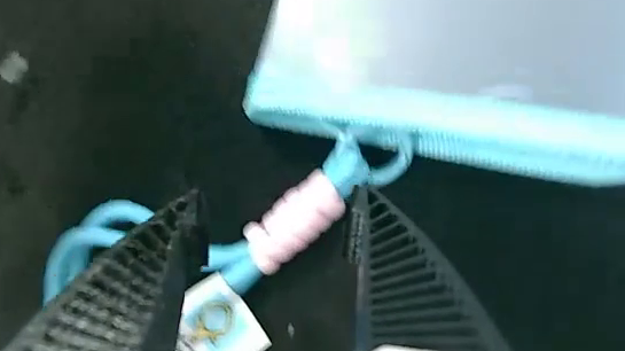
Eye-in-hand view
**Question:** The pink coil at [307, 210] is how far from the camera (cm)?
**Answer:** Around 15.7 centimeters.

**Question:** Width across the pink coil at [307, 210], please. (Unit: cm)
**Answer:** Around 1.7 centimeters.

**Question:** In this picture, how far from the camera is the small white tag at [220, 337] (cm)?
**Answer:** Around 16.5 centimeters.

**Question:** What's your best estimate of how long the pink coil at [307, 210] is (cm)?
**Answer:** Around 3.3 centimeters.

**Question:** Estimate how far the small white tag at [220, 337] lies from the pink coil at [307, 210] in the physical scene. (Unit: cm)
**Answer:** Around 5.0 centimeters.

